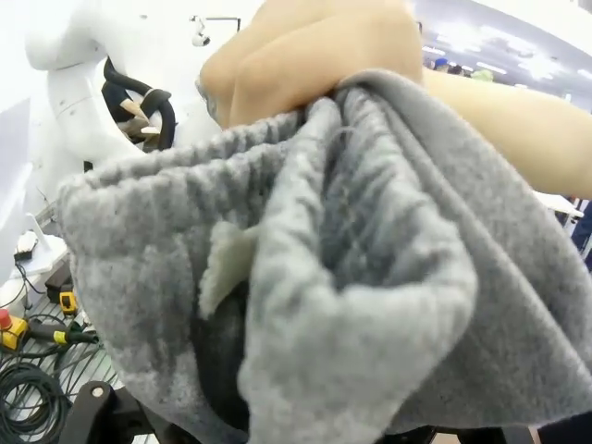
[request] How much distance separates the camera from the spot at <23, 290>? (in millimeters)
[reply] Approximately 678 millimeters.
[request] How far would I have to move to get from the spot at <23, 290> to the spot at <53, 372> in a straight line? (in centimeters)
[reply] ~28.2 centimeters
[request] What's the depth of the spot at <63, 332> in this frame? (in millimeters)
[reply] The camera is 584 millimeters from the spot at <63, 332>.
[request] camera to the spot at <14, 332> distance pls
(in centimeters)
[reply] Approximately 55.5 centimeters.
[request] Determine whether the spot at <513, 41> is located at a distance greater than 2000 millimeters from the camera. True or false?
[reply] true
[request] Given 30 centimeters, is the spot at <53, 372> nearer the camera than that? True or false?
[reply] false
